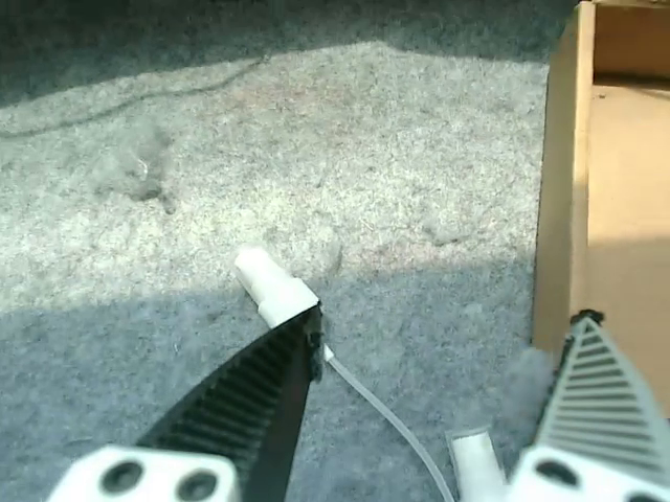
### How far are the point at (399, 451) and the point at (458, 279) from each other in inches? Reply in plain English.
I get 2.9 inches.

### What's the distance between the point at (353, 69) and the point at (657, 105) in inches? Reply in plain English.
roughly 5.4 inches

### For the log: distance between the point at (92, 32) and the point at (245, 144) in inches? Reply in plain English.
Roughly 4.2 inches in a straight line.

### how far away is the point at (657, 105) from the camera in this shot
(Unit: inches) Reply in plain English.
8.2 inches from the camera.

### What's the range from the camera to the point at (399, 451) in inches? Reply in plain English.
Maybe 7.3 inches.

### Who's farther from the camera here, the point at (458, 279) or the point at (92, 32)? Reply in plain English.
The farther one is the point at (92, 32).

